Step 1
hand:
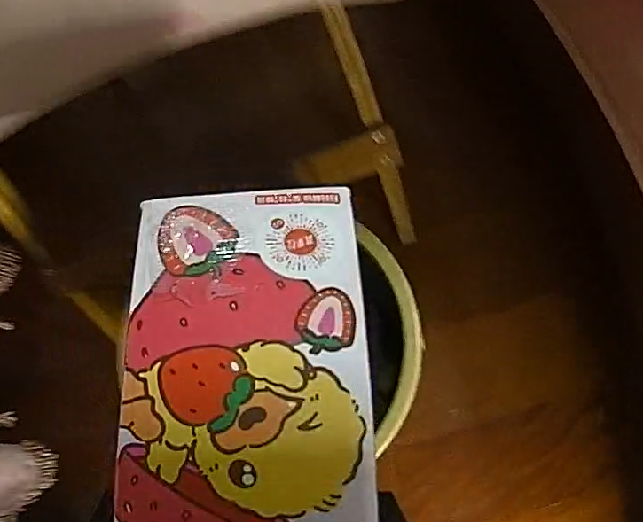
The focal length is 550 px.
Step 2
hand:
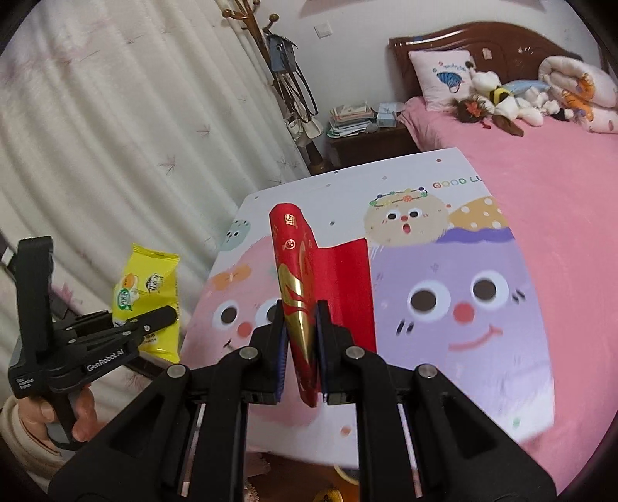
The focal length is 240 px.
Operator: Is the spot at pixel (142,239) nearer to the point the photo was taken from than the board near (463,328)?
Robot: nope
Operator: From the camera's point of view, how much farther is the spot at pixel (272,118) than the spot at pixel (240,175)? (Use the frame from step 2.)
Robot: The depth gap between the spot at pixel (240,175) and the farther spot at pixel (272,118) is 29.1 cm.
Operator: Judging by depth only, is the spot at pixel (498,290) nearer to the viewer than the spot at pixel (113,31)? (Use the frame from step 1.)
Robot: nope
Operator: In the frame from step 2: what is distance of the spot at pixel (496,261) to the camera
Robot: The camera's distance to the spot at pixel (496,261) comes out to 30.8 cm.
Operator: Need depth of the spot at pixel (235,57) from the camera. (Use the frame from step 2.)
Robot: The range from the camera to the spot at pixel (235,57) is 83.4 cm.
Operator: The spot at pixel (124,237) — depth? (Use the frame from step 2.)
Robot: The camera is separated from the spot at pixel (124,237) by 42.0 cm.
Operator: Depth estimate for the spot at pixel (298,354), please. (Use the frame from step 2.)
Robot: Looking through the camera, the spot at pixel (298,354) is about 9.1 cm away.
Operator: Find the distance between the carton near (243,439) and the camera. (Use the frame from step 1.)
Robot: The carton near (243,439) has a depth from the camera of 9.9 cm.
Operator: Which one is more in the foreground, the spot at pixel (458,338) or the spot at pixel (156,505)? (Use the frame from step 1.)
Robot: For the spot at pixel (458,338) versus the spot at pixel (156,505), closer to the camera is the spot at pixel (156,505).
